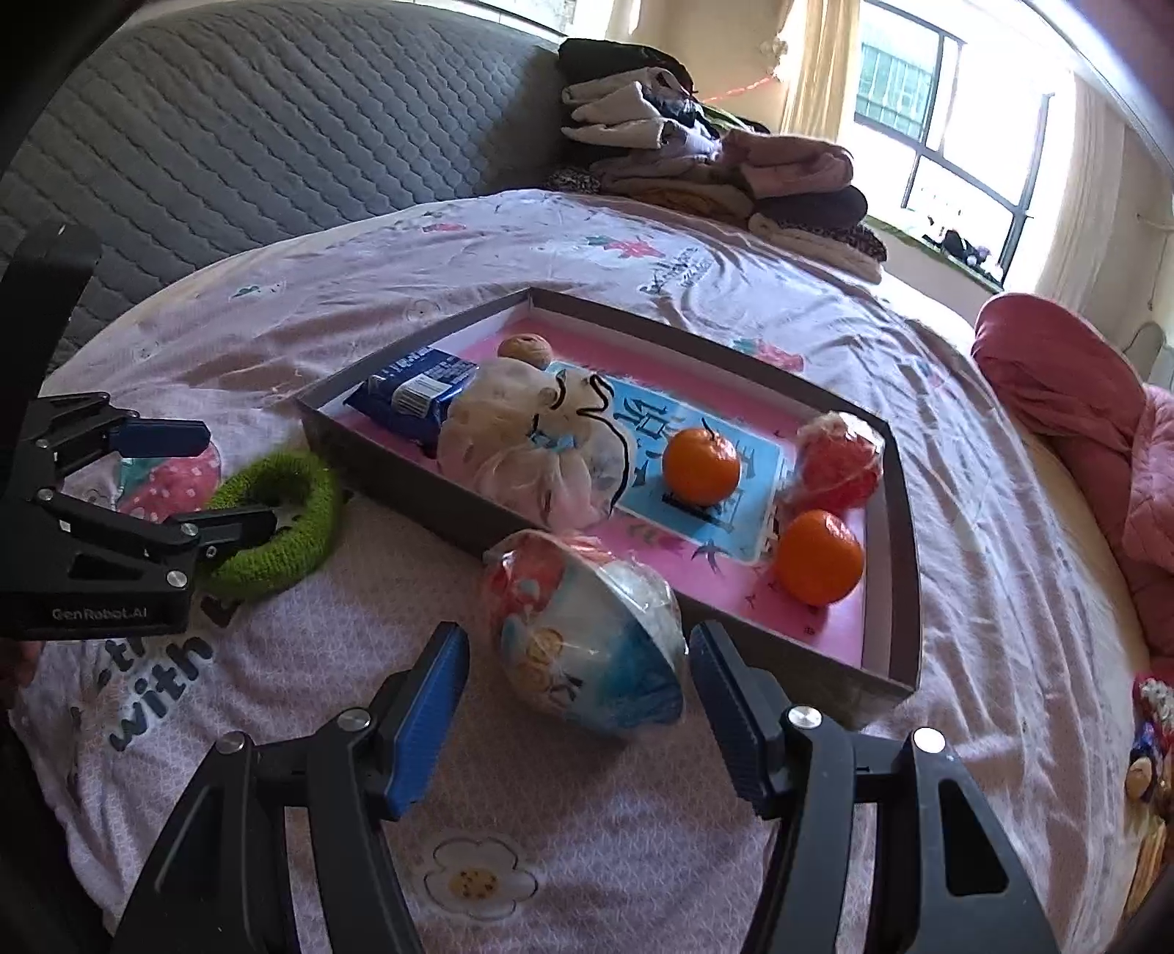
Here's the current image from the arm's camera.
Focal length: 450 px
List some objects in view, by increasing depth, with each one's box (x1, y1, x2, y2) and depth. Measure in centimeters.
colorful plastic-wrapped package: [481, 531, 685, 735]; 10.7 cm
orange tangerine: [773, 510, 865, 607]; 16.4 cm
green fuzzy ring: [202, 451, 343, 600]; 17.1 cm
colorful plastic-wrapped package: [784, 412, 884, 513]; 19.5 cm
orange tangerine: [662, 425, 741, 507]; 20.0 cm
blue snack packet: [345, 347, 477, 455]; 20.9 cm
folded clothes stack: [549, 39, 887, 283]; 87.7 cm

